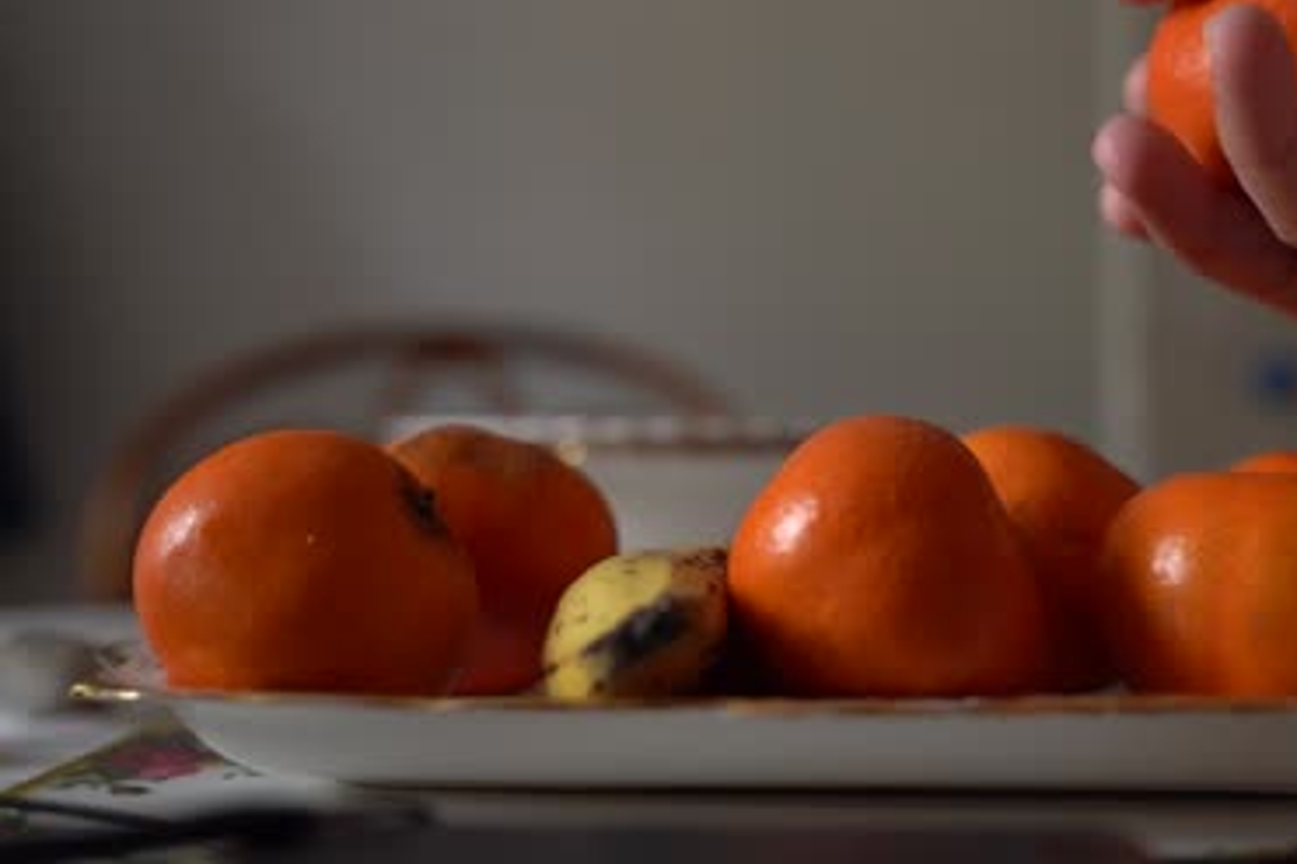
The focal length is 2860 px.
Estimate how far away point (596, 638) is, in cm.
50.3
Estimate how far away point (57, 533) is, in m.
1.80
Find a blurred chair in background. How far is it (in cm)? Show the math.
Position in the image: (365, 407)
Edge pixels: (92, 484), (700, 379)
Span in pixels = sqrt((700 - 92)^2 + (484 - 379)^2) = 617 px
Physical span: about 38.0 cm
Distance from the camera = focal length * physical span / span in pixels = 2860 * 38.0 / 617 = 176.1 cm
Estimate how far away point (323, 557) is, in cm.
50.9
